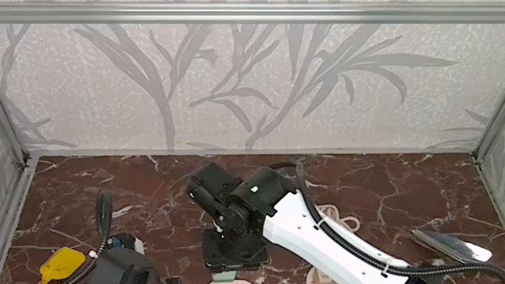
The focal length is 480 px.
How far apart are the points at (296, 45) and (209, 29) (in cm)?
19.4
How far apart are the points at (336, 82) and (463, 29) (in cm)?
28.1
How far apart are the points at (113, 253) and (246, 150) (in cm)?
74.0
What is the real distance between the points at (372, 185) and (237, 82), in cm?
41.3
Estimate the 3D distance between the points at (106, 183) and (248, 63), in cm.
44.6
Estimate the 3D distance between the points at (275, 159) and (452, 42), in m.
0.476
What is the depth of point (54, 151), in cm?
127.9
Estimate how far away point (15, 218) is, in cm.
113.7
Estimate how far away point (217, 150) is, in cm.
126.9
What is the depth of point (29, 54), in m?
1.058
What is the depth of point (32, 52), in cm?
105.7
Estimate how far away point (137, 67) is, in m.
1.091
